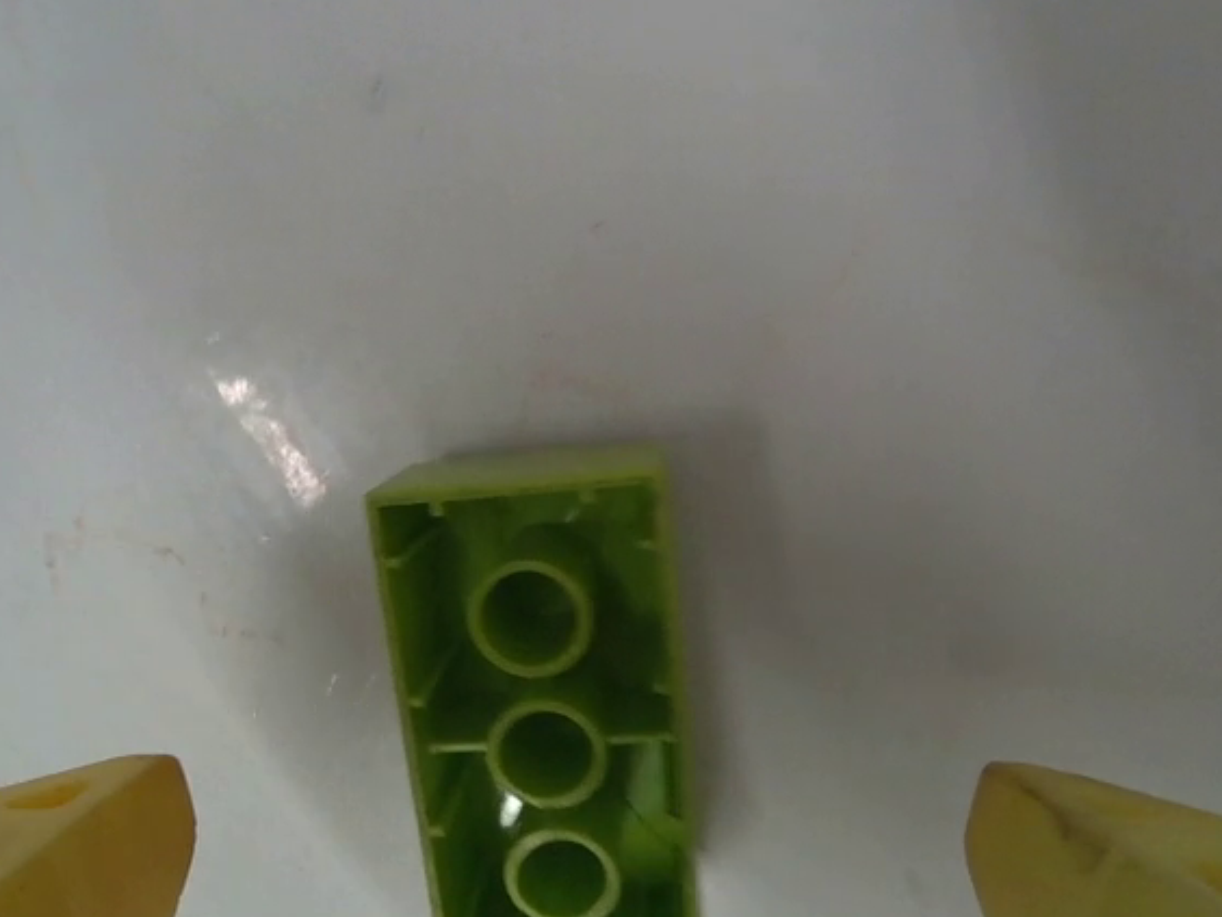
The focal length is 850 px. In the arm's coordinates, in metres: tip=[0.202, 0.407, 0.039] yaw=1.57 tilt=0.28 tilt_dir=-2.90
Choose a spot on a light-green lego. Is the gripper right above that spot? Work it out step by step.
Light-green lego: pixel (542, 779)
Where the gripper would land: (583, 790)
Gap right in the picture ≈ -0.005 m
Gap up in the picture ≈ 0.001 m
Picture right, in the arm's axes = (cos(yaw), sin(yaw)) = (cos(1.57), sin(1.57)) = (0.001, 1.000)
Picture up, in the arm's axes = (-sin(yaw), cos(yaw)) = (-1.000, 0.001)
Move = gap right × picture right + gap up × picture up = -0.005 × (0.001, 1.000) + 0.001 × (-1.000, 0.001) = (-0.001, -0.005) m
Goal = tip + move = (0.202, 0.407) + (-0.001, -0.005) = (0.201, 0.402) m
Distance to move = √((-0.001)² + (-0.005)²) = 0.005 m
Lined up (within 0.02 m)? 0.005 < 0.02, so yes
